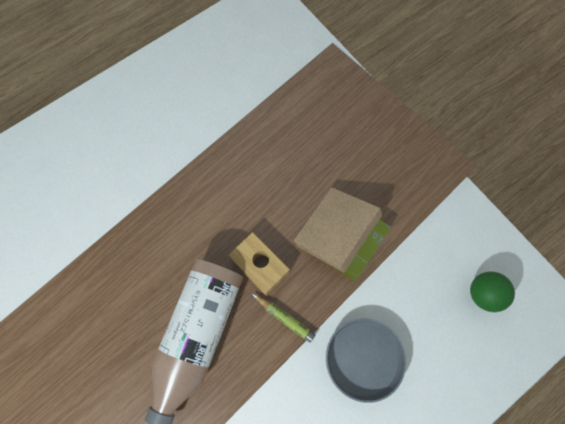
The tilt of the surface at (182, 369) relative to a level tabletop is 17 degrees.
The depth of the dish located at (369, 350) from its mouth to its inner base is 17 millimetres.
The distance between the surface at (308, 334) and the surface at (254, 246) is 127 millimetres.
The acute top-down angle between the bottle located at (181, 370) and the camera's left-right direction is 70 degrees.
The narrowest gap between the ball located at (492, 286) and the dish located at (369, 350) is 106 millimetres.
